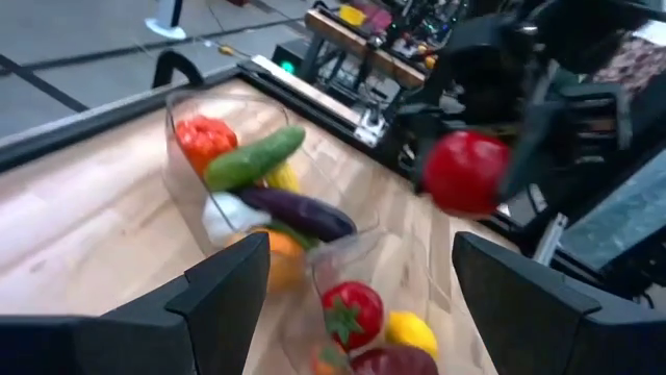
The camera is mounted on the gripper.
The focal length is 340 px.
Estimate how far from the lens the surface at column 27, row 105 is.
~1517 millimeters
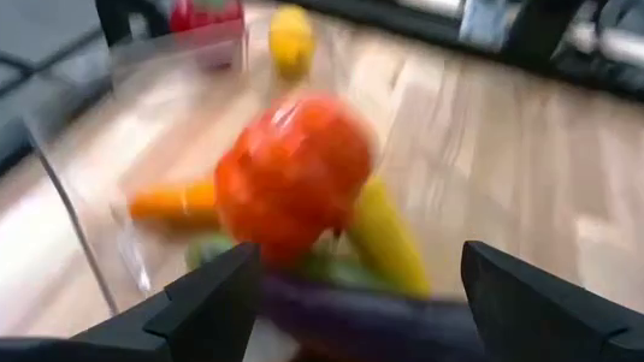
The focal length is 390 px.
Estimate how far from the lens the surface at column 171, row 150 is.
~313 millimeters
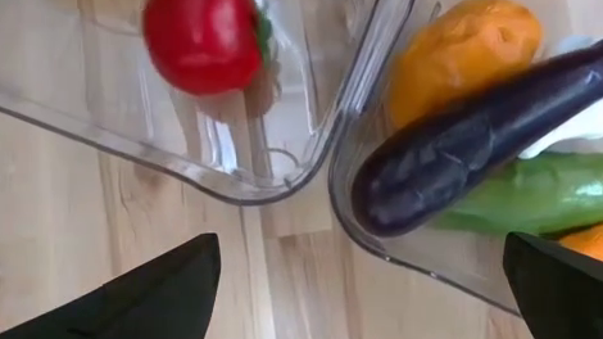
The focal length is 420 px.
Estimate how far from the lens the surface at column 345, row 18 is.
~275 millimeters
